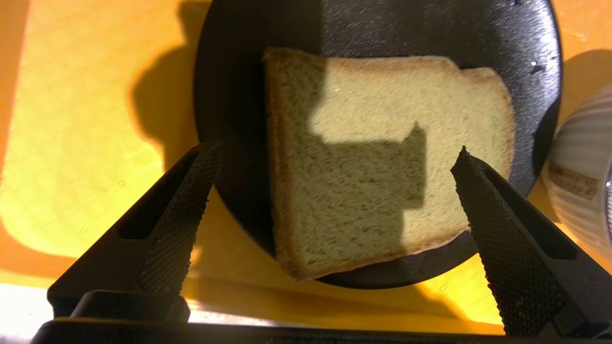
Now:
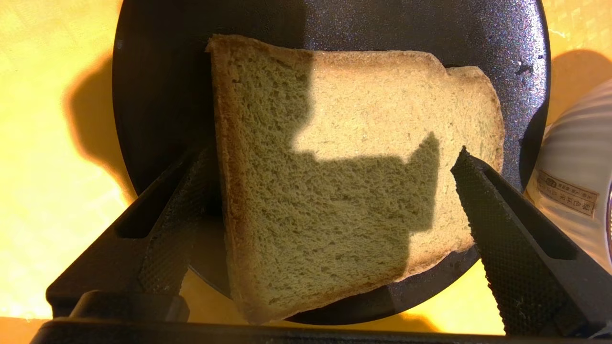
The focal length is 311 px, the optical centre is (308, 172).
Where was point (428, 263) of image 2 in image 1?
[443, 239]
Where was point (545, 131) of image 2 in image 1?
[558, 125]
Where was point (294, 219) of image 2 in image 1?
[328, 196]
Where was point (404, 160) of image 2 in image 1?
[423, 150]
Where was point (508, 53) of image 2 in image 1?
[522, 55]
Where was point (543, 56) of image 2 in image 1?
[556, 57]
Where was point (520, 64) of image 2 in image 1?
[533, 65]
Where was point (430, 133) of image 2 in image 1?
[446, 126]
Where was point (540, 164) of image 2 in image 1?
[552, 155]
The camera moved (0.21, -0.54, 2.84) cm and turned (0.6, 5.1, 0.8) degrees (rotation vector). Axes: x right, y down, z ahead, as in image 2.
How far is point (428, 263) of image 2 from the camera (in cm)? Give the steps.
Match in image 1: (443, 239)
Lens distortion: small
Without the rotation = (443, 239) rotated by (-0.6, -5.1, -0.8) degrees = (412, 238)
Disparity in y = 238 - 263 = -25 px
Pixels from centre = 238 - 172 = 66 px
Depth = (focal length · move down - pixels from centre · move ahead) / disparity = (311 · (-0.54) - 66 · 2.84) / (-25) = (-167.94 - 187.44) / (-25) = -355.38 / (-25) = 14.2 cm
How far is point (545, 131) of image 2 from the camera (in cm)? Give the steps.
Match in image 1: (558, 125)
Lens distortion: small
Without the rotation = (558, 125) rotated by (-0.6, -5.1, -0.8) degrees = (514, 128)
Disparity in x = 514 - 545 = -31 px
Pixels from centre = 514 - 308 = 206 px
Depth = (focal length · move right - pixels from centre · move ahead) / disparity = (311 · 0.21 - 206 · 2.84) / (-31) = (65.31 - 585.04) / (-31) = -519.73 / (-31) = 16.8 cm
